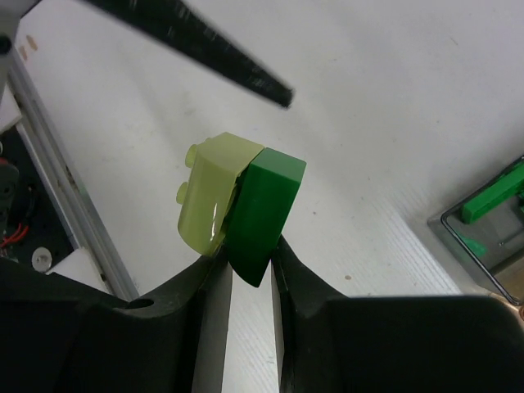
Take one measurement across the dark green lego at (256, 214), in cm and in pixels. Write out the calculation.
Actual size ≈ 2.0 cm
Edges: (234, 206), (284, 225)
Size in the image = √((284 - 234)² + (225 - 206)²) = 53 px
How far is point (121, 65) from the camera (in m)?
0.41
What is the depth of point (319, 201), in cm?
32.8
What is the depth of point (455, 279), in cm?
29.2
